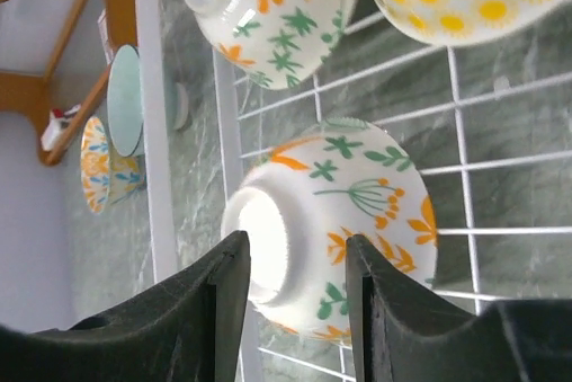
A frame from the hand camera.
State the lateral offset of the flowered bowl at pixel [112, 176] with respect to the gripper tips. 0.228 m to the left
How far must the end effector move forward until its tips are level with the flowered bowl at pixel [112, 176]? ~0.246 m
